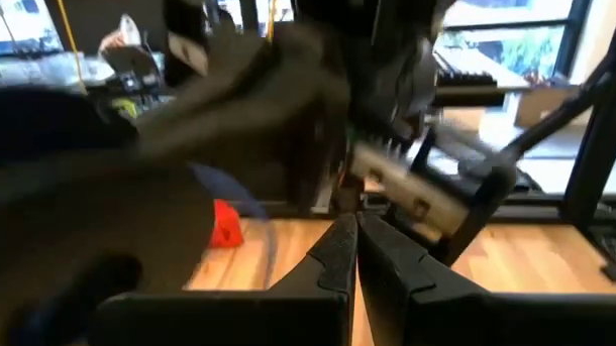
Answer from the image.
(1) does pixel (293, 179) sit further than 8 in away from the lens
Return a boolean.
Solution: false
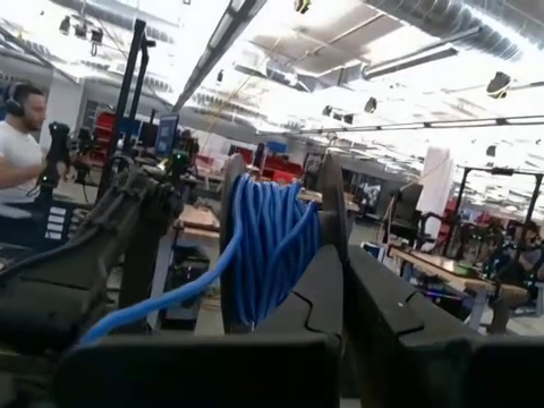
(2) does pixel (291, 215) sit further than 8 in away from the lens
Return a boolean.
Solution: false
